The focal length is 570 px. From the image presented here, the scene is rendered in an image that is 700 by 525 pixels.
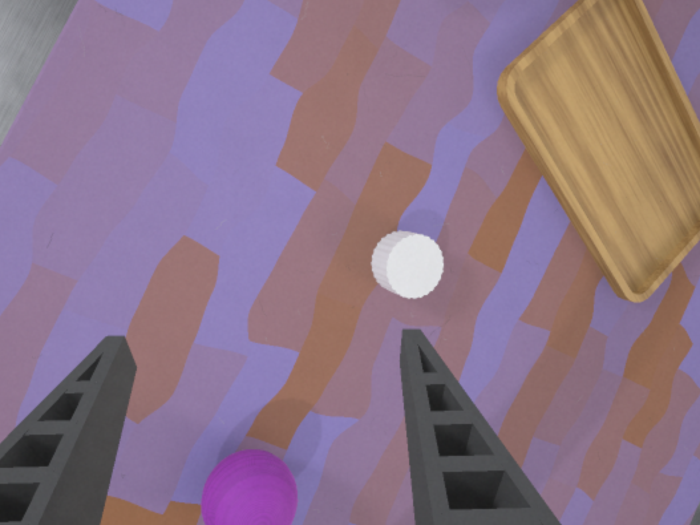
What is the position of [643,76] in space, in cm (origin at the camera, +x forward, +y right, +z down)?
(52.7, 27.1, -17.2)

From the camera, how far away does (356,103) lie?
16.77 inches

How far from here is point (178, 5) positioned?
1.209 feet

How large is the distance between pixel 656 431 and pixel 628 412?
1.98 inches

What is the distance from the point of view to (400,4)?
1.402 ft

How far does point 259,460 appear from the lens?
395 millimetres

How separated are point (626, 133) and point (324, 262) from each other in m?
0.314

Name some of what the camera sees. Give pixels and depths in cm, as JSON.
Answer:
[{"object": "tray", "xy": [616, 137], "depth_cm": 52.5}, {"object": "ball", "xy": [249, 501], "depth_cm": 37.4}, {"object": "cap", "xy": [407, 263], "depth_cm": 43.3}]

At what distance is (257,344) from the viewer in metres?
0.425

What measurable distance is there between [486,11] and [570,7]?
86 millimetres

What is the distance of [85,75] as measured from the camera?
1.162 feet

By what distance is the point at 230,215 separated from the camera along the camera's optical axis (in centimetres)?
40.3

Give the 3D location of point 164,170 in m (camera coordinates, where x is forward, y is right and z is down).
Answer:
(0.381, -0.125, -0.062)

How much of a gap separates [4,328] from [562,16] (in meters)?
0.485

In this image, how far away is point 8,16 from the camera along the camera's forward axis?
0.918 m
